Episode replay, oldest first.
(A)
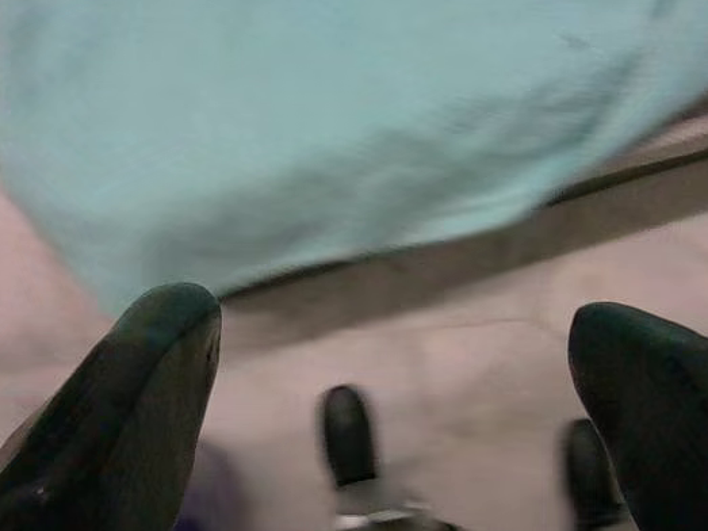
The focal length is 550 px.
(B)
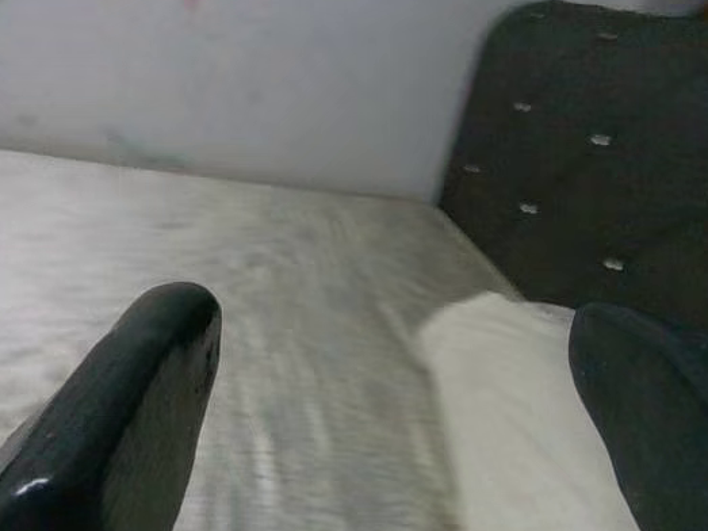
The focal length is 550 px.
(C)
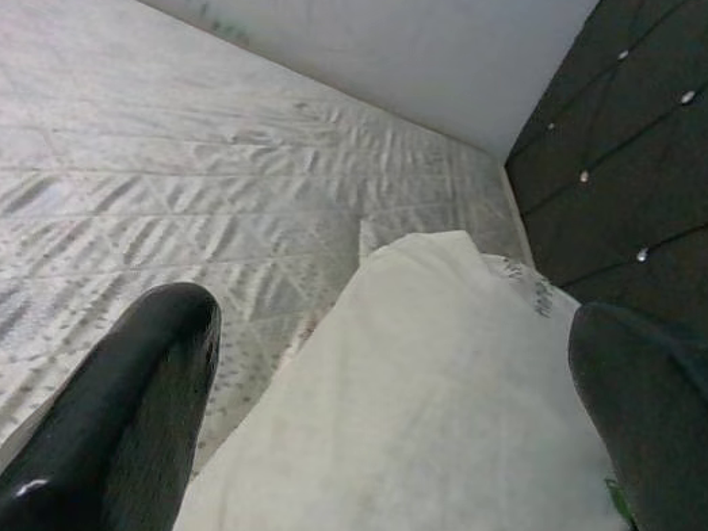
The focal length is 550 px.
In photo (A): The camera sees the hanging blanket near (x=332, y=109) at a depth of 24.3cm.
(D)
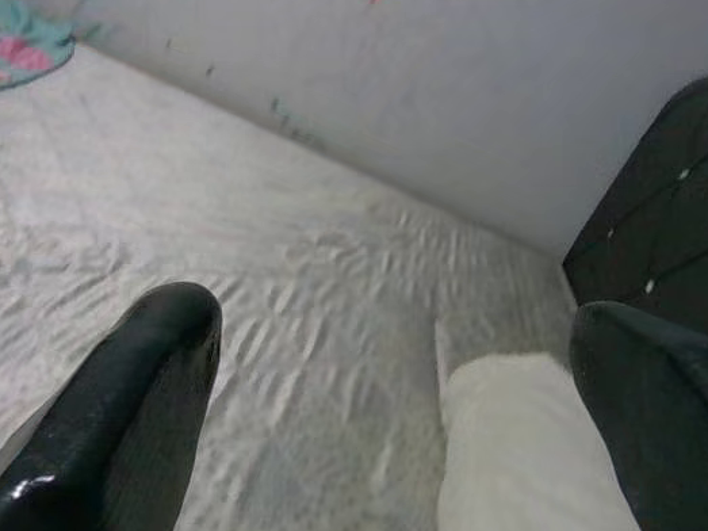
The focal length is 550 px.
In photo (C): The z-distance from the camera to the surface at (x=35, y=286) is 53.2cm.
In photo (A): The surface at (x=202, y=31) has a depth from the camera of 25.2cm.
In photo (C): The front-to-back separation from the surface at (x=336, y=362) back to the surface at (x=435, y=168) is 71.3cm.
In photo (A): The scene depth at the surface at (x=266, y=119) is 24.5cm.
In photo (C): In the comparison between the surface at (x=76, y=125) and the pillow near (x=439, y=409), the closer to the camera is the pillow near (x=439, y=409).
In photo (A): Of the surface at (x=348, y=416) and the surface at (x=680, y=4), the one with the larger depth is the surface at (x=348, y=416).
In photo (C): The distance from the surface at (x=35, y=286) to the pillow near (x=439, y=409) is 40.1cm.
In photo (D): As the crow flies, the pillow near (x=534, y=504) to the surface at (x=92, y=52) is 139.3cm.
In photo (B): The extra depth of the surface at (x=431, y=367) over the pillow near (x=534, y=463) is 25.4cm.
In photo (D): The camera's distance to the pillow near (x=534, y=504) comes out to 44.1cm.
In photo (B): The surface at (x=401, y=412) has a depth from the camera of 74.1cm.
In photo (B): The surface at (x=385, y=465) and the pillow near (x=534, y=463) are 19.4cm apart.
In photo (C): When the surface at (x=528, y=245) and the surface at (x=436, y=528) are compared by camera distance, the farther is the surface at (x=528, y=245).
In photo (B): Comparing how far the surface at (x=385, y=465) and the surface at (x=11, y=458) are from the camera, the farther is the surface at (x=385, y=465).
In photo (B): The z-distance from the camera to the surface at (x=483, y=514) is 51.0cm.
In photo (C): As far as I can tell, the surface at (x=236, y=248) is 69.9cm from the camera.
